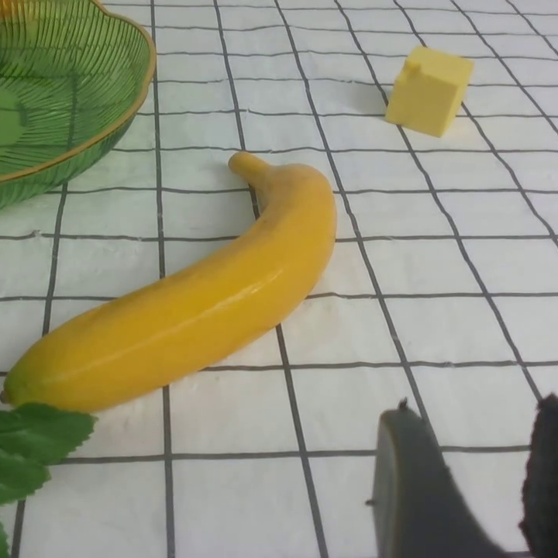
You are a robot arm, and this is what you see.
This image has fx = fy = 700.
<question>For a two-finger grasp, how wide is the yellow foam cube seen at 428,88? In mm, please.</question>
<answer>Approximately 38 millimetres.</answer>
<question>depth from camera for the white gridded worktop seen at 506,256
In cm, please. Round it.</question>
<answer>Approximately 34 centimetres.</answer>
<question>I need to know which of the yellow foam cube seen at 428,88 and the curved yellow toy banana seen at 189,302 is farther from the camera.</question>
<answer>The yellow foam cube.</answer>
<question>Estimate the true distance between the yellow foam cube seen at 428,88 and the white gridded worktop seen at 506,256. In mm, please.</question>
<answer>Approximately 117 millimetres.</answer>
